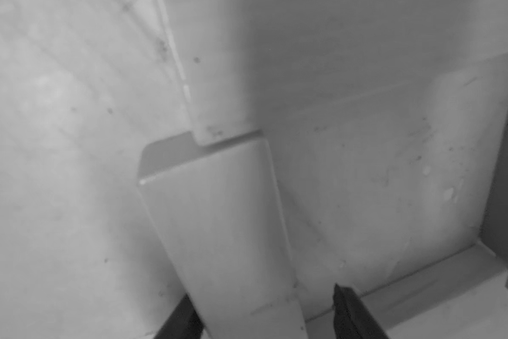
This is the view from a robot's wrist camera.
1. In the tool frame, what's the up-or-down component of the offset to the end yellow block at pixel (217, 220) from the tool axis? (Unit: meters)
up by 0.044
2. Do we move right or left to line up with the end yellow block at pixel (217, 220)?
left
